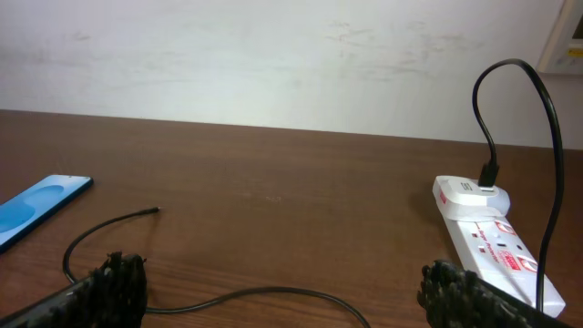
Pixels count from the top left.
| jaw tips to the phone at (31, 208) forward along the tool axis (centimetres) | 24.6 |
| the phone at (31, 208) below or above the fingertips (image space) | above |
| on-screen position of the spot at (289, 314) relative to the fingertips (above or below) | below |
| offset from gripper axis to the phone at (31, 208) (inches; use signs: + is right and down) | (-13.2, 5.5) |
